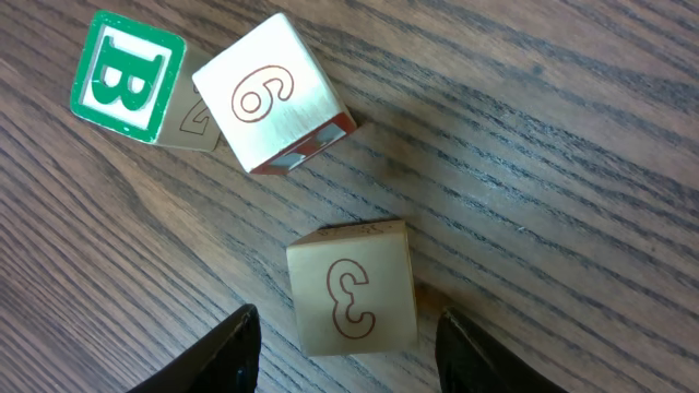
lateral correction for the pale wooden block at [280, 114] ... Left
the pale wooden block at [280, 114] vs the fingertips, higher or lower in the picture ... Higher
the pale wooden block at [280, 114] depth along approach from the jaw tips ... 16 mm
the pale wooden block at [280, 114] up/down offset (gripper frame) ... Up 53 mm
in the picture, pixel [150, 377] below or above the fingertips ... Below
